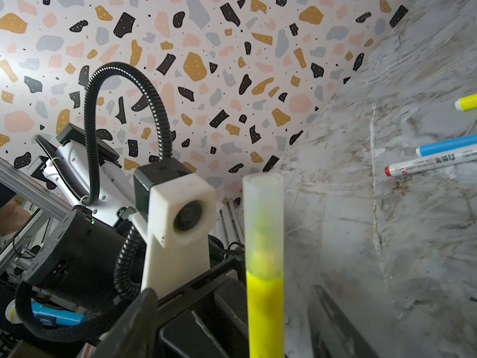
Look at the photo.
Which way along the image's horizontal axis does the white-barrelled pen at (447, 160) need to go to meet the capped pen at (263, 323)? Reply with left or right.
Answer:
left
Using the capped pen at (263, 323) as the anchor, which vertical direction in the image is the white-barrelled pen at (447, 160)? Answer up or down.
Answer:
up
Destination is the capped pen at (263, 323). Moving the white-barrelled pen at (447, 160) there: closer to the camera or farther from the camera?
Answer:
closer
